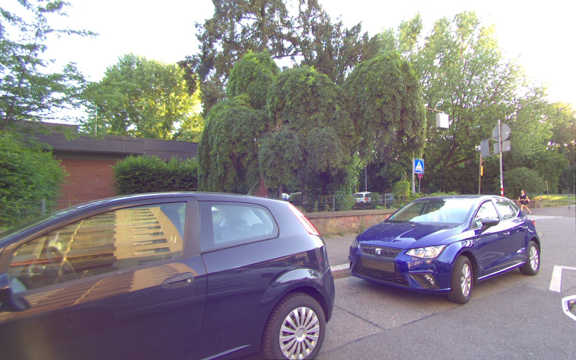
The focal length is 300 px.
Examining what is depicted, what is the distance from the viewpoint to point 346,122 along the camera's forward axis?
9048 mm

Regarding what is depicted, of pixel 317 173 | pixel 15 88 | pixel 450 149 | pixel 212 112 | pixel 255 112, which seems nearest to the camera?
pixel 15 88

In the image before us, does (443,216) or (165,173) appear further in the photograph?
(165,173)

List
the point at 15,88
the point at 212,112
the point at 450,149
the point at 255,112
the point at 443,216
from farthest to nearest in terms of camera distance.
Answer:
the point at 450,149 > the point at 212,112 > the point at 255,112 > the point at 15,88 > the point at 443,216

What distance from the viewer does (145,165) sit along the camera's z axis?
43.5 feet

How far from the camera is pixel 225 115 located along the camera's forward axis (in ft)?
31.9

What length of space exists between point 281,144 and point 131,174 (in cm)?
783

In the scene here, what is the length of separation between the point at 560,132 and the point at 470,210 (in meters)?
86.8

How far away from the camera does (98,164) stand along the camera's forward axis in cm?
1474

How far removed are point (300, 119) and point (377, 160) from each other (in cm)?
3016

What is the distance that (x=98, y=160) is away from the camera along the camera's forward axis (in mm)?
14728

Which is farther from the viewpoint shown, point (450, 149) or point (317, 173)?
point (450, 149)

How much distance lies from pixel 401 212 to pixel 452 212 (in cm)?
189

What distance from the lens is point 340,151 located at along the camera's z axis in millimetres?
8821

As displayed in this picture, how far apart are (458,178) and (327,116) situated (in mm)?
25130

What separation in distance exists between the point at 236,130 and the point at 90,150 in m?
9.68

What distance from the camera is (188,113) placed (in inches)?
2032

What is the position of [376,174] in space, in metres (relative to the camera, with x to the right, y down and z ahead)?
(12.08, -1.10, 41.23)

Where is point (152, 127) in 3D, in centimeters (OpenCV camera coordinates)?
(-1940, -733, 4156)

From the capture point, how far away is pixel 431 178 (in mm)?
30105

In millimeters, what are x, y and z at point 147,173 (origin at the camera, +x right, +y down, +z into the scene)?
(-6391, -363, 13240)

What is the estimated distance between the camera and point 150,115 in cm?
4221
